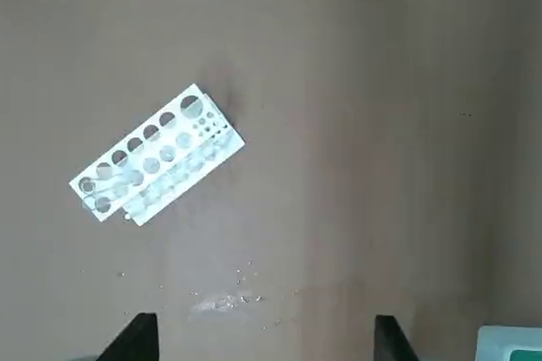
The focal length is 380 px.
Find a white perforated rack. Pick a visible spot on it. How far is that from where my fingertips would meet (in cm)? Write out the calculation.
Where the fingertips would meet: at (268, 322), depth ≈ 15.6 cm
White perforated rack: at (187, 138), depth ≈ 51.8 cm
Forward = object depth - fingertip depth = 51.8 - 15.6 = 36.2 cm
Right of the fingertips ≈ -12.9 cm
Down from the fingertips ≈ -13.1 cm
Total distance = sqrt(forward^2 + right^2 + down^2) = sqrt(36.2^2 + (-12.9)^2 + (-13.1)^2) = 40.6 cm
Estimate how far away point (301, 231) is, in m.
0.634
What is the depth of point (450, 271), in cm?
64.7
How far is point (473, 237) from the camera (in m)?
0.640
